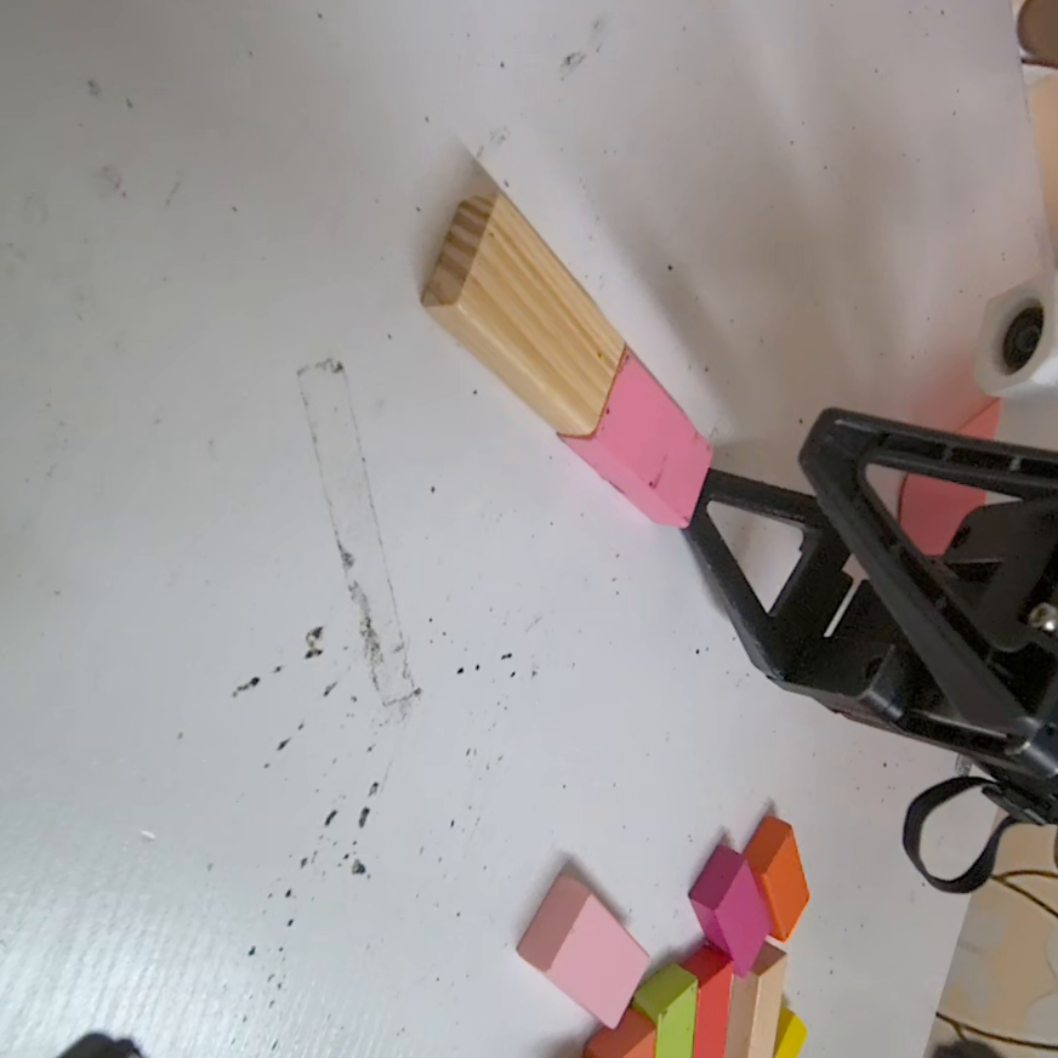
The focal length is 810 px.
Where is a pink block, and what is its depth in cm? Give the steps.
Location: (650, 451)
Edges: (613, 486), (681, 410)
Apparent size = √((681 - 613)² + (486 - 410)²) = 102 px
Actual size ≈ 3.3 cm
Distance from the camera = focal length × actual size / apparent size = 810 × 3.3 / 102 = 26.2 cm
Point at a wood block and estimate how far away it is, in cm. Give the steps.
Location: (505, 295)
Edges: (448, 233), (606, 402)
Apparent size = √((606 - 448)² + (402 - 233)²) = 231 px
Actual size ≈ 6.2 cm
Distance from the camera = focal length × actual size / apparent size = 810 × 6.2 / 231 = 21.7 cm
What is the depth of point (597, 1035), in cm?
32.5
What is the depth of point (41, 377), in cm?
14.6
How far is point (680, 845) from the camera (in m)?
0.346
